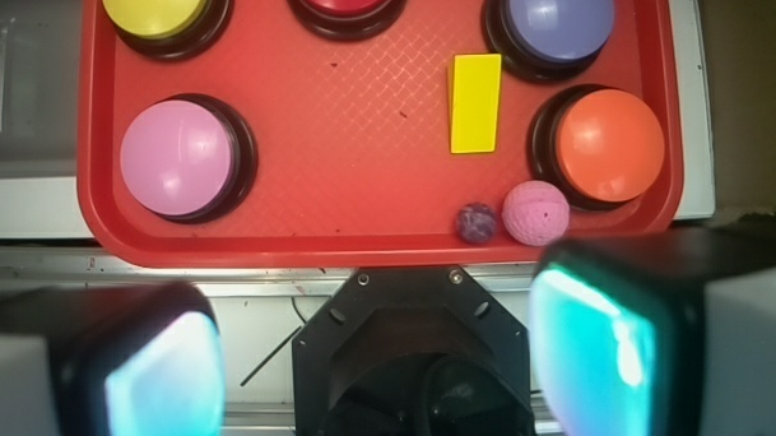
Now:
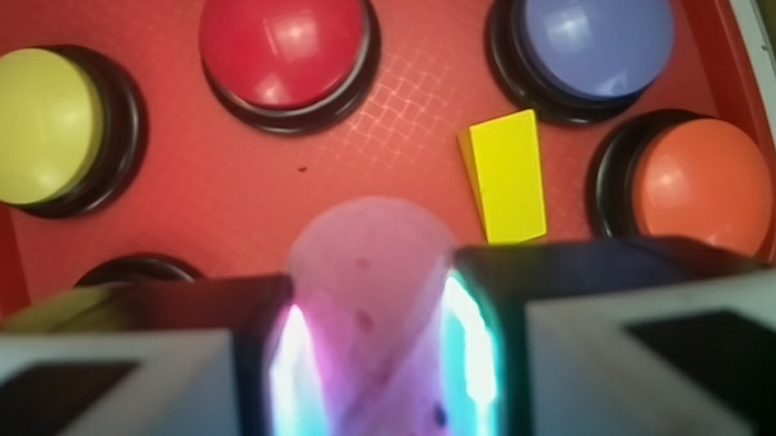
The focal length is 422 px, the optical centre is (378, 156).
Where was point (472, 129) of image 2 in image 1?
[456, 57]
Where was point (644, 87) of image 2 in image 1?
[585, 60]
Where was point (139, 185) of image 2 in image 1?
[216, 49]
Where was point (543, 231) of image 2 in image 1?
[492, 149]
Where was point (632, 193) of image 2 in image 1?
[556, 127]
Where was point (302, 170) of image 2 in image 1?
[334, 65]
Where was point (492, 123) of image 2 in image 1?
[471, 56]
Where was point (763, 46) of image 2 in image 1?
[699, 66]
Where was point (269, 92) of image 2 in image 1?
[326, 0]
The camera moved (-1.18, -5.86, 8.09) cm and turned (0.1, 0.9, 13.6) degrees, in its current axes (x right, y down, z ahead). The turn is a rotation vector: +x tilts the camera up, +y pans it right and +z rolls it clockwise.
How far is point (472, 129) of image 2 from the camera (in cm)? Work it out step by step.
In image 1: (456, 57)
Lens distortion: small
Corrected for the turn = (456, 57) rotated by (-0.1, -0.9, -13.6) degrees = (424, 43)
Disparity in y = 43 - 129 = -86 px
Pixels from centre = 43 - 156 = -113 px
Depth = (focal length × move down - pixels from centre × move ahead) / disparity = (422 × (-5.86) - (-113) × 8.09) / (-86) = (-2472.92 - (-914.17)) / (-86) = -1558.75 / (-86) = 18.1 cm
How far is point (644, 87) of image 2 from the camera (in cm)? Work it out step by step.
In image 1: (585, 60)
Lens distortion: too large to triangulate
Depth ≈ 18.1 cm
